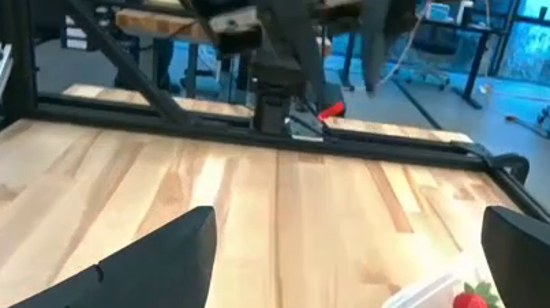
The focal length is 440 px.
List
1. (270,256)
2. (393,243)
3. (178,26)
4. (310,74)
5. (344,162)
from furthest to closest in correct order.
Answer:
(178,26) → (344,162) → (393,243) → (270,256) → (310,74)

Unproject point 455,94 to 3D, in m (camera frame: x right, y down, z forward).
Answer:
(1.934, -0.636, 4.577)

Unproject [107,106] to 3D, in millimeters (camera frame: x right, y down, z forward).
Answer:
(-259, -74, 721)

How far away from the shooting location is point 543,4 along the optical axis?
4.156 meters

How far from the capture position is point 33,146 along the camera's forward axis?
605mm

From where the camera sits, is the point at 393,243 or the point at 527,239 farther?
the point at 393,243

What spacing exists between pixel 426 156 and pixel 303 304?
1.335 feet

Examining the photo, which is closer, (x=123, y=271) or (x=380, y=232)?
(x=123, y=271)

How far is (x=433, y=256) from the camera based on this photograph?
475 mm

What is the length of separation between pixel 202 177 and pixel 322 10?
1.149 feet

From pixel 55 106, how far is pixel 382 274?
0.534m

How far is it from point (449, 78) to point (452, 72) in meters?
0.063

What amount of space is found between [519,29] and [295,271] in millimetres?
4703

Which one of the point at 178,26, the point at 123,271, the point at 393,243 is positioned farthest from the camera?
the point at 178,26

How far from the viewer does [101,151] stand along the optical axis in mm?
616

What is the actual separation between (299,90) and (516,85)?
14.659 feet

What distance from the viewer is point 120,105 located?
0.724 metres

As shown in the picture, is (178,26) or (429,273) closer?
(429,273)

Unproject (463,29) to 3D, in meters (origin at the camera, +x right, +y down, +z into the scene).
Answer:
(1.894, -1.255, 4.265)

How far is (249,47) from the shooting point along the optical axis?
1.009 ft

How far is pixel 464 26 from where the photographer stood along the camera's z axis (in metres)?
4.264

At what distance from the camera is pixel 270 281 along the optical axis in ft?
1.362

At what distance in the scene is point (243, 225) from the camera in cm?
49.2
